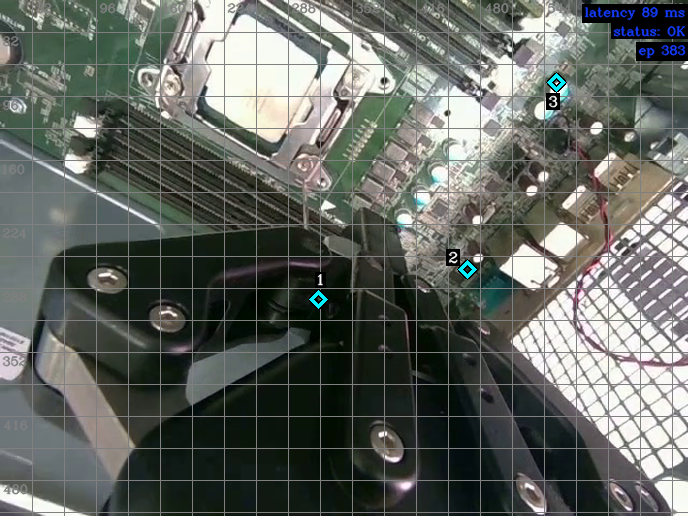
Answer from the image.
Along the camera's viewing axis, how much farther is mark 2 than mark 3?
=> by 5.5 cm
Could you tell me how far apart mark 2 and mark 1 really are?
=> About 14.9 cm.
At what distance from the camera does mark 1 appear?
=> Looks like 11.1 cm.
